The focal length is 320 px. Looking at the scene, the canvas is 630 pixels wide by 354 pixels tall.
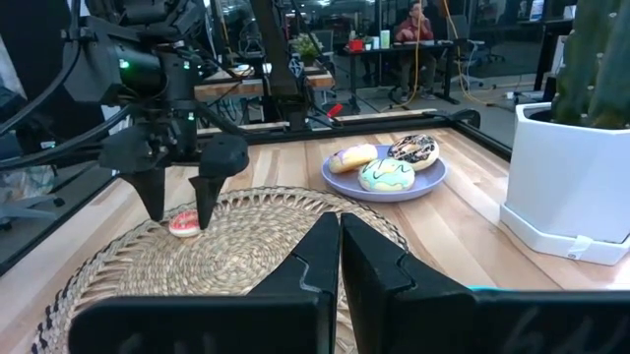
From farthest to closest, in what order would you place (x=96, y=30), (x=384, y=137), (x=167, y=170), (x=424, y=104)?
(x=424, y=104) > (x=384, y=137) > (x=167, y=170) > (x=96, y=30)

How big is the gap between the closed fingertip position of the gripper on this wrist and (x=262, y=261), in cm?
26.4

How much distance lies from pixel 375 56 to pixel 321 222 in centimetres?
401.4

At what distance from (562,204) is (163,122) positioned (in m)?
0.421

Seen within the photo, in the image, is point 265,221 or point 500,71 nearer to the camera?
point 265,221

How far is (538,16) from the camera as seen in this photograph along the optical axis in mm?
3751

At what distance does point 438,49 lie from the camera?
377.1cm

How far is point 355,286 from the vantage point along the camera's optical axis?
0.084m

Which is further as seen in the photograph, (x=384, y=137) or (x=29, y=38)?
(x=29, y=38)

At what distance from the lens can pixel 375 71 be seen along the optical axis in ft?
12.633

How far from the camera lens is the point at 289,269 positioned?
6.7 cm

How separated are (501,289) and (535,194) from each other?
4.39 inches

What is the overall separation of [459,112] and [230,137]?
59.5 cm

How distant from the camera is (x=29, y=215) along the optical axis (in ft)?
7.109

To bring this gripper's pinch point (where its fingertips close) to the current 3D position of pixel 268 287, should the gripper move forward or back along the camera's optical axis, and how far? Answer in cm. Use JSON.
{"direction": "back", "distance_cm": 4.9}

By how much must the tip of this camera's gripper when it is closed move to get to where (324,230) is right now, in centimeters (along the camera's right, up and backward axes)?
(-0.8, 0.4, 2.0)

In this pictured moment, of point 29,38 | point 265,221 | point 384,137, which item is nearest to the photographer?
point 265,221

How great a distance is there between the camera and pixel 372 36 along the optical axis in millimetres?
3505

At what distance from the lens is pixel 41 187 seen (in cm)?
251.0

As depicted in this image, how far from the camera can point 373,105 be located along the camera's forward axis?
12.660 ft

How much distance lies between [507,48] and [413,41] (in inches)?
50.66

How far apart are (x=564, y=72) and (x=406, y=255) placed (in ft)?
1.127

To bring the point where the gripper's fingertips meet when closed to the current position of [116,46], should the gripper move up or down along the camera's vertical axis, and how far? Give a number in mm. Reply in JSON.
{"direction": "up", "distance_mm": 137}

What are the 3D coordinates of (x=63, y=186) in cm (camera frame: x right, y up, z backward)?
(-205.6, -6.8, -259.4)

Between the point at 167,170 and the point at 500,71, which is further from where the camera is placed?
the point at 500,71

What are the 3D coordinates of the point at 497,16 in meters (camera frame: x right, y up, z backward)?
(2.174, 1.924, -3.765)

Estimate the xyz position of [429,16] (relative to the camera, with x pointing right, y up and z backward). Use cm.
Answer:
(129.8, 182.7, -358.7)
